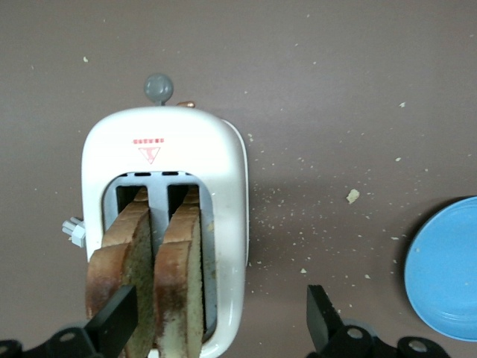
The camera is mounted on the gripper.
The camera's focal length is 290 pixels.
Operator: What planar move lines the claw up with the bread slice at <121, 262>, no forward motion, in centimetres? No need to be exact. Return JSON. Positive means left and up.
Robot: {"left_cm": 6, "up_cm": 1}
Operator: left or right of the jaws: the blue plate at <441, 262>
Return JSON.
Robot: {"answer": "right"}
Operator: Along the approach vector, what's the offset from the TCP to the blue plate, in centimetres? No need to be exact. Return JSON.
Robot: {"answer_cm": 22}
